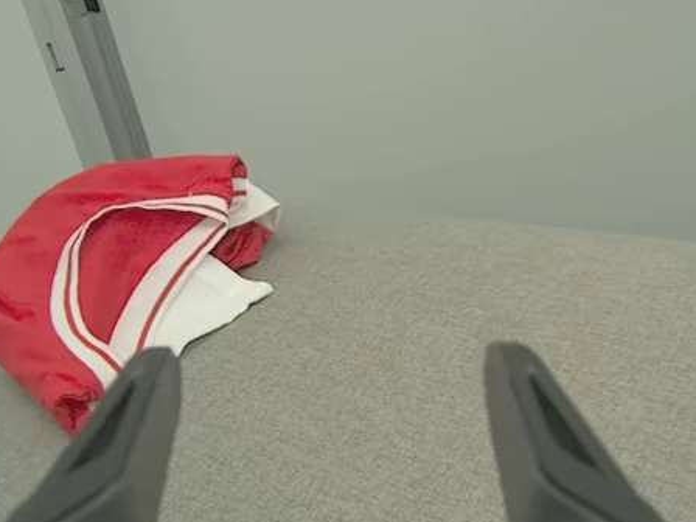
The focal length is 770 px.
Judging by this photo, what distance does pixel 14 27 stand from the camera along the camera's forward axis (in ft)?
2.944

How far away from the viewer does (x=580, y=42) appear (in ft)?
2.333

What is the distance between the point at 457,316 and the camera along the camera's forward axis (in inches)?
15.85

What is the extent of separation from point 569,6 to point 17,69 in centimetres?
62.4

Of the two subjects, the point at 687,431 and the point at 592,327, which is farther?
the point at 592,327

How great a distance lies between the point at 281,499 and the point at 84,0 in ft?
2.893

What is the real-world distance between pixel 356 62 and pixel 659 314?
21.69 inches

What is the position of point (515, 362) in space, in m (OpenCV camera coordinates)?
(0.022, 0.014, 0.103)

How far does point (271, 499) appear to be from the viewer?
308 millimetres

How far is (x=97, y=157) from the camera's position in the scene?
3.348 ft

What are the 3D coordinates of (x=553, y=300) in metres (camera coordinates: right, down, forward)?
(0.106, 0.021, 0.403)

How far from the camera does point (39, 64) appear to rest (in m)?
0.930

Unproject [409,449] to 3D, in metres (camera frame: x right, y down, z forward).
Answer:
(0.026, 0.079, 0.317)

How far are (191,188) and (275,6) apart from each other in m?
0.459

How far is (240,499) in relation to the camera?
31.2 centimetres

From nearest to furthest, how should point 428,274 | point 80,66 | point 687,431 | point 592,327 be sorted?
point 687,431
point 592,327
point 428,274
point 80,66

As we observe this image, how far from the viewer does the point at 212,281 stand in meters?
0.466

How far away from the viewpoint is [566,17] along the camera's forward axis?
707mm

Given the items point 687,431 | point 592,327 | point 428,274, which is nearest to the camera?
point 687,431

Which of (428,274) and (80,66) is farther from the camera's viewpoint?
(80,66)

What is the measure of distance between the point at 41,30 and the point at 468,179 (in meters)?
0.547

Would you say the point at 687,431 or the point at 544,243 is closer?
the point at 687,431

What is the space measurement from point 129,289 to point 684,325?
0.301 meters
